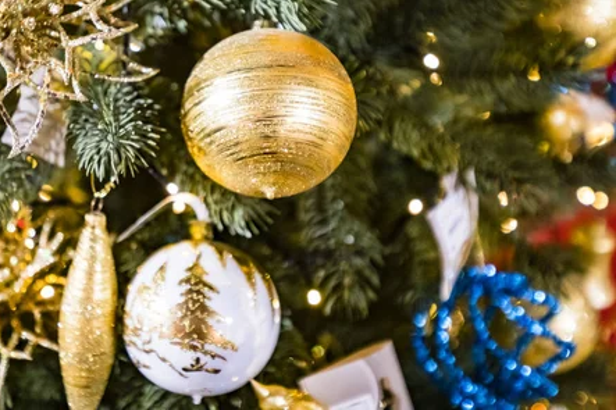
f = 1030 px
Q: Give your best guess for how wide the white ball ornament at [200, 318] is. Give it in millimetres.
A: I'd estimate 79 millimetres.
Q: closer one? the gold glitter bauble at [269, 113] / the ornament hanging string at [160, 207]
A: The closer one is the gold glitter bauble.
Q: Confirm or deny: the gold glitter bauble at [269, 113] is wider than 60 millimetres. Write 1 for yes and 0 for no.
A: 1
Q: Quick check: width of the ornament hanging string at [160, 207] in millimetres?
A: Close to 4 millimetres.
